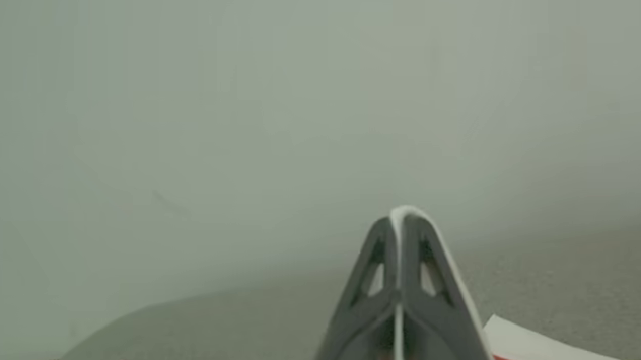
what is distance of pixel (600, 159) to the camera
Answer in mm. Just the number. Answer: 482
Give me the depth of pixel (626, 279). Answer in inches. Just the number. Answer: 12.6
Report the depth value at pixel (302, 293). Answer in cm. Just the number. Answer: 40.3
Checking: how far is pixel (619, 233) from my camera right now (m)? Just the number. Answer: 0.369
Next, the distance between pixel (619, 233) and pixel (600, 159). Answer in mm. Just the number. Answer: 141
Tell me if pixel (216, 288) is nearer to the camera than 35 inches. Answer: yes
